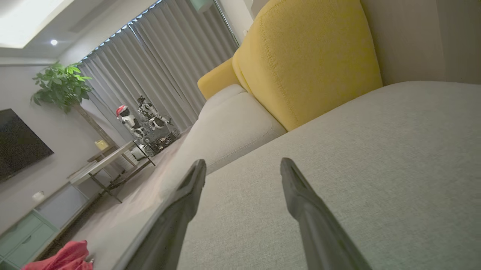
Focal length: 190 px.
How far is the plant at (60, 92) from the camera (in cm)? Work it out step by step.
True size: about 64.3 cm
Edge pixels: (59, 108), (63, 66)
Size in the image = sqrt((63 - 59)^2 + (108 - 66)^2) = 42 px
Distance from the camera = focal length * true size / size in the image = 190 * 64.3 / 42 = 290.9 cm
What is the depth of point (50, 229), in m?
1.747
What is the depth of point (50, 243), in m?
1.693
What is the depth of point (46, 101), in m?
2.683
